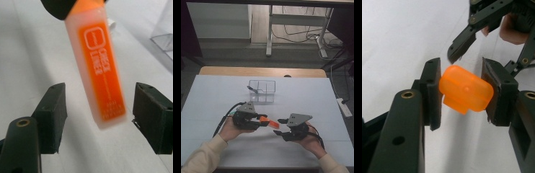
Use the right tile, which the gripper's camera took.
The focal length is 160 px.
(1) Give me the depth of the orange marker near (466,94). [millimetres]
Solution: The orange marker near (466,94) sits 85 mm from the camera.
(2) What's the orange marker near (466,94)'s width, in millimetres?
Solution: From the image, the width of the orange marker near (466,94) is estimated at 30 mm.
